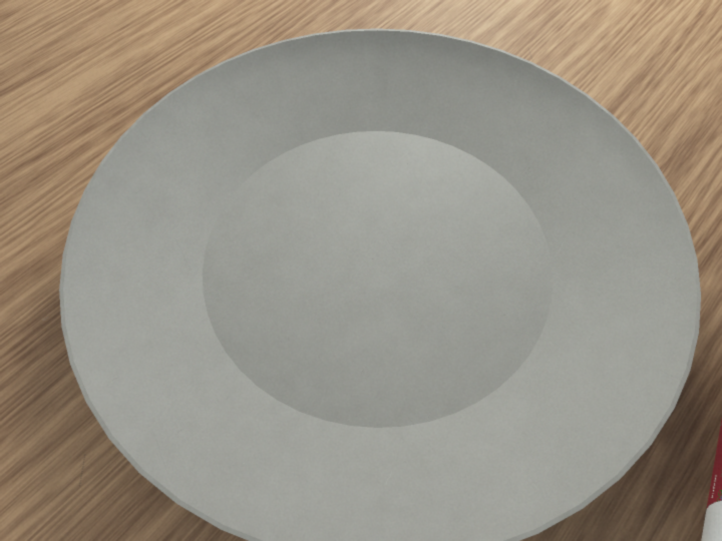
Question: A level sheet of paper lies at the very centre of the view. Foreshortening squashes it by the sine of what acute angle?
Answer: roughly 58 deg

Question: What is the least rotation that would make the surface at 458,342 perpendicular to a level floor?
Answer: roughly 90 deg

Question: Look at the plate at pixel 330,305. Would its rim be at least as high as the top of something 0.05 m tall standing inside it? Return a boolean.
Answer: false

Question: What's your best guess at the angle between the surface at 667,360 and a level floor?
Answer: roughly 33 deg

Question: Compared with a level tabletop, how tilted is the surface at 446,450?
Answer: roughly 24 deg

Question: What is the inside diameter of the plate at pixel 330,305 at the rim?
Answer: roughly 0.27 m

